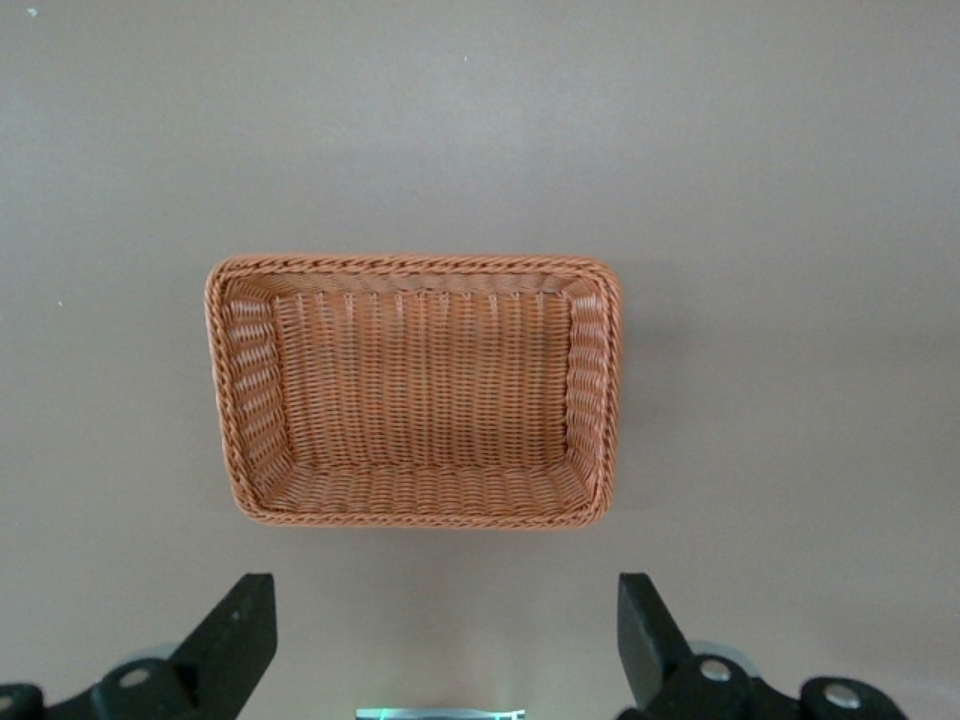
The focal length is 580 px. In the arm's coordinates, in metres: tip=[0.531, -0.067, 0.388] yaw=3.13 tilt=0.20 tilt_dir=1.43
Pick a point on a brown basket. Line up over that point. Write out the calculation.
Brown basket: pixel (425, 390)
Spot straight below the gripper: (483, 313)
Offset right in the image ≈ -0.057 m
Offset up in the image ≈ -0.073 m
Image right, in the arm's axes = (cos(yaw), sin(yaw)) = (cos(3.13), sin(3.13)) = (-1.000, 0.012)
Image up, in the arm's axes = (-sin(yaw), cos(yaw)) = (-0.012, -1.000)
Move = offset right × image right + offset up × image up = -0.057 × (-1.000, 0.012) + (-0.073) × (-0.012, -1.000) = (0.058, 0.072) m
Target = tip + move = (0.531, -0.067) + (0.058, 0.072) = (0.589, 0.005) m
Distance to move = √(0.058² + 0.072²) = 0.092 m
Lined up before the move (within 0.02 m)? 0.092 ≥ 0.02, so no
